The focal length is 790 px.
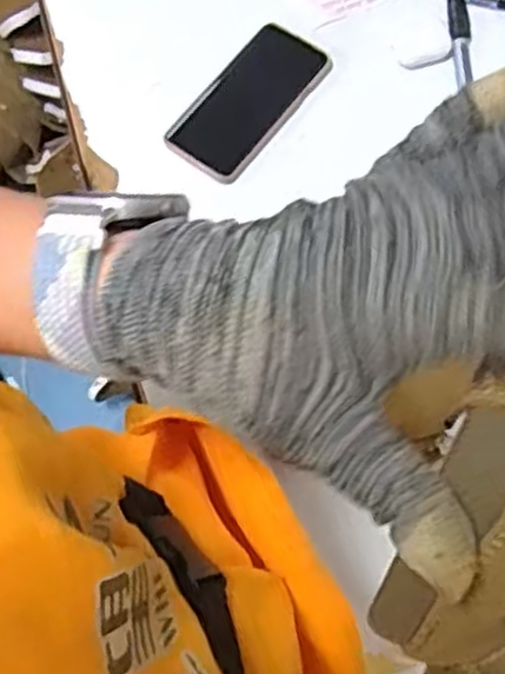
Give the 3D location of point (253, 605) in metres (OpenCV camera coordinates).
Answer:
(0.001, 0.130, 0.390)

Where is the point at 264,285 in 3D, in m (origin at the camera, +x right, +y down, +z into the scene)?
(0.004, -0.015, 0.234)

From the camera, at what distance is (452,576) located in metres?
0.213

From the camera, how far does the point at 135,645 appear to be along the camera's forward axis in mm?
285

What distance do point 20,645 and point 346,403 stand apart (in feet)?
0.379

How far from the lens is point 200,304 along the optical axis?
24.2 centimetres

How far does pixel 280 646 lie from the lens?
1.280ft

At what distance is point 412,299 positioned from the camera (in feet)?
0.697

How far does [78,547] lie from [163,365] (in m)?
0.067

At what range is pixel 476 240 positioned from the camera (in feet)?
0.719

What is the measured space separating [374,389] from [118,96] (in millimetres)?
602

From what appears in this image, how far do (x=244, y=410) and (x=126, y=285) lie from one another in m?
0.057

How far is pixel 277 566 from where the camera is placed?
439 millimetres

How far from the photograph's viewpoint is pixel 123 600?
11.05 inches

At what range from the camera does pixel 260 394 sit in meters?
0.233

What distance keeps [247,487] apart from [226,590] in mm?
79

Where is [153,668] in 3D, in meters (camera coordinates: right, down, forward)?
(-0.035, 0.120, 0.291)

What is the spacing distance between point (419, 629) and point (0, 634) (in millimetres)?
120
